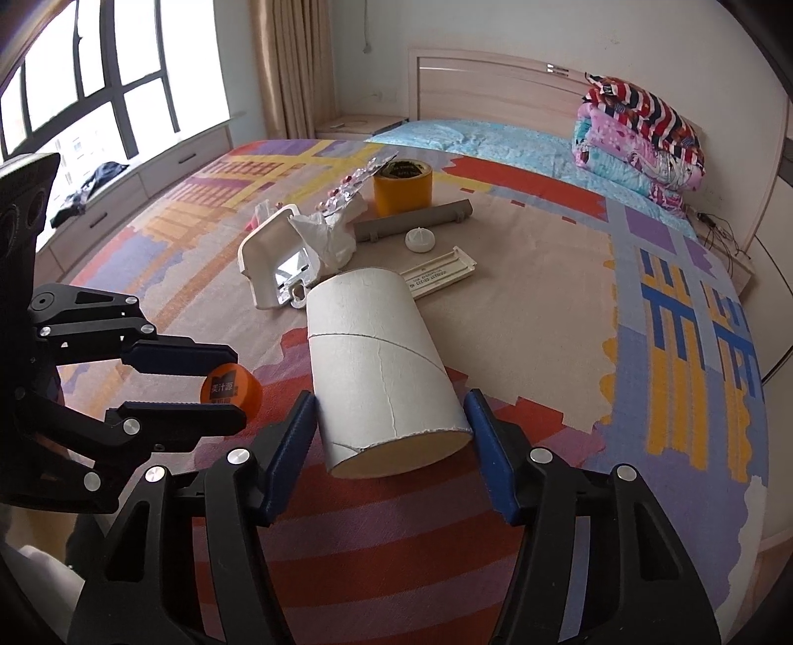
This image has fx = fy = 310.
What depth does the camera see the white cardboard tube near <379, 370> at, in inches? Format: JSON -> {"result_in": 4}
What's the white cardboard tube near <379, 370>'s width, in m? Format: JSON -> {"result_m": 0.05}
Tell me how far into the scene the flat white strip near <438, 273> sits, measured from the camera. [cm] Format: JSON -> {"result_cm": 19}
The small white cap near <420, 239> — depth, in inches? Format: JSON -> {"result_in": 8}
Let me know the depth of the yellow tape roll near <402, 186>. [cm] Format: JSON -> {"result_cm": 21}
